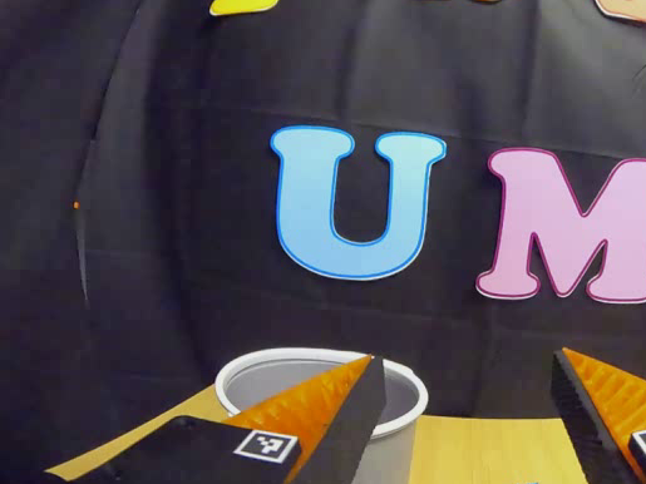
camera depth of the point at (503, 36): 59 cm
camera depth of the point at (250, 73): 75 cm
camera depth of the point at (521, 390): 67 cm
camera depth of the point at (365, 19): 67 cm
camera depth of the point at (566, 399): 10 cm
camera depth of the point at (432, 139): 66 cm
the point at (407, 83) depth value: 66 cm
